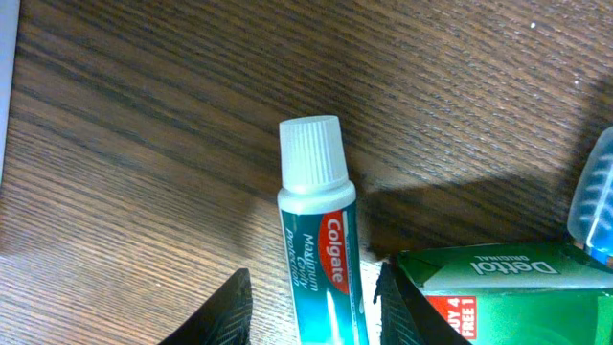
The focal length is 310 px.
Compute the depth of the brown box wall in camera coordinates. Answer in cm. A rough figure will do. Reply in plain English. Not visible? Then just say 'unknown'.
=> unknown
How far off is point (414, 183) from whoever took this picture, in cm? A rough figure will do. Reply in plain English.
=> The camera is 10 centimetres from point (414, 183).
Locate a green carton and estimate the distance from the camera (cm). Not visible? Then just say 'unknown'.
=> (498, 279), 8 centimetres
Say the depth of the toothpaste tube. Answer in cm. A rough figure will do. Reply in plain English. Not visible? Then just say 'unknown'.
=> I'd say 8 centimetres.
